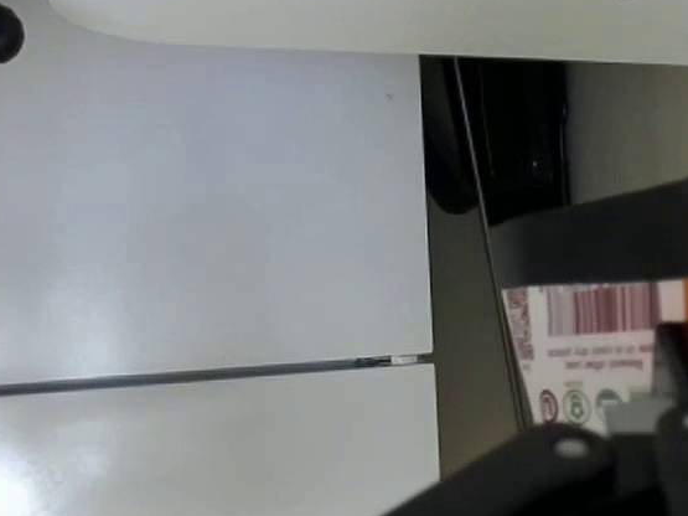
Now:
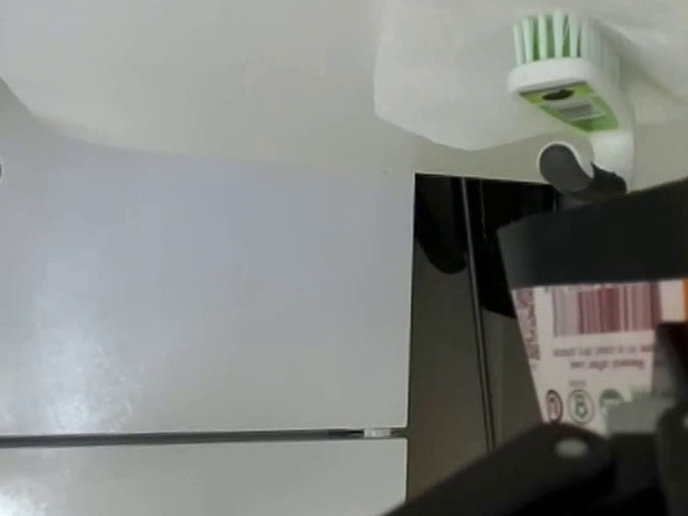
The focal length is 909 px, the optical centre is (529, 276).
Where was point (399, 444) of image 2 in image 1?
[427, 371]
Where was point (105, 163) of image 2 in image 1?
[113, 104]
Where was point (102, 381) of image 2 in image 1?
[127, 321]
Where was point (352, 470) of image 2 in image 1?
[381, 402]
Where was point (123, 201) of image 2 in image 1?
[133, 142]
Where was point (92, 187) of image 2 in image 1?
[101, 130]
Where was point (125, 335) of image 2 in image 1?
[148, 275]
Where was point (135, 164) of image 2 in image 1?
[142, 104]
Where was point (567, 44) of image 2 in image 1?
out of view
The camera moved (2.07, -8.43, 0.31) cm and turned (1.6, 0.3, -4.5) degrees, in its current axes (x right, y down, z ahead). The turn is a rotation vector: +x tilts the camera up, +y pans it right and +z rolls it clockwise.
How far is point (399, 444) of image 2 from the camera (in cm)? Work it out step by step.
In image 1: (427, 371)
Lens distortion: small
Without the rotation = (427, 371) rotated by (-1.6, -0.3, 4.5) degrees = (414, 388)
Disparity in y = 388 − 444 = -56 px
Pixels from centre = 388 − 276 = 112 px
Depth = (focal length × move down − pixels from centre × move ahead) ÷ disparity = (909 × (-8.43) − 112 × 0.31) ÷ (-56) = (-7662.87 − 34.72) ÷ (-56) = -7697.59 ÷ (-56) = 137.5 cm
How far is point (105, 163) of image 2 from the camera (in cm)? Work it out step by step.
In image 1: (113, 104)
Lens distortion: small
Without the rotation = (113, 104) rotated by (-1.6, -0.3, 4.5) degrees = (123, 98)
Disparity in y = 98 − 163 = -65 px
Pixels from centre = 98 − 276 = -178 px
Depth = (focal length × move down − pixels from centre × move ahead) ÷ disparity = (909 × (-8.43) − (-178) × 0.31) ÷ (-65) = (-7662.87 − (-55.18)) ÷ (-65) = -7607.69 ÷ (-65) = 117.0 cm
